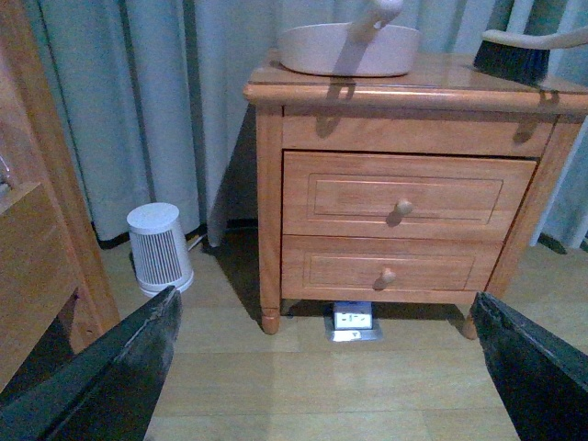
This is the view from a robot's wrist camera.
How do the point at (43, 125) and the point at (399, 373) compare, which is closer to the camera?

The point at (43, 125).

I want to know how far the point at (267, 232) is from the camera.

Roughly 0.599 metres.

Based on this photo, what's the distance between the point at (419, 422) and the point at (267, 232)?

Roughly 0.404 metres.

Where along the depth axis is the point at (512, 73), counting from the camera?

Roughly 0.550 metres.

If you measured from the camera, would the point at (468, 16) or the point at (419, 422) be closer?

The point at (419, 422).

distance camera the point at (529, 411)

Roughly 0.081 metres.

Please determine how far apart the point at (529, 411) and the point at (43, 125) are.

Roughly 0.514 metres.

Next, the distance between the point at (399, 373) and the point at (468, 16).

Roughly 0.715 metres.

